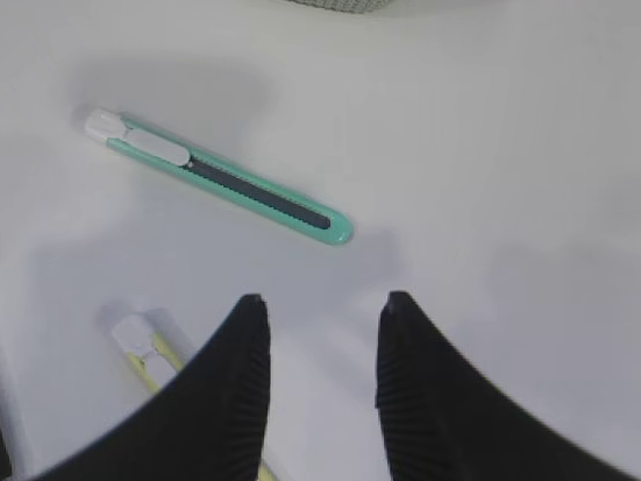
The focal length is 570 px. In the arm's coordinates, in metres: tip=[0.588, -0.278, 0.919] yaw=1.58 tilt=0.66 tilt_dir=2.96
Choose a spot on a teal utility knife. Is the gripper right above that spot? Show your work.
Teal utility knife: pixel (134, 139)
Going straight down, the gripper lands at: (271, 314)
Gap right in the picture ≈ -0.062 m
Gap up in the picture ≈ 0.078 m
Picture right, in the arm's axes = (cos(yaw), sin(yaw)) = (cos(1.58), sin(1.58)) = (-0.009, 1.000)
Picture up, in the arm's axes = (-sin(yaw), cos(yaw)) = (-1.000, -0.009)
Move = gap right * picture right + gap up * picture up = -0.062 * (-0.009, 1.000) + 0.078 * (-1.000, -0.009) = (-0.077, -0.063) m
New position = tip + move = (0.588, -0.278) + (-0.077, -0.063) = (0.511, -0.341) m
Distance to move = sqrt((-0.077)^2 + (-0.063)^2) = 0.099 m
Lined up (within 0.02 m)? 0.099 >= 0.02, so no
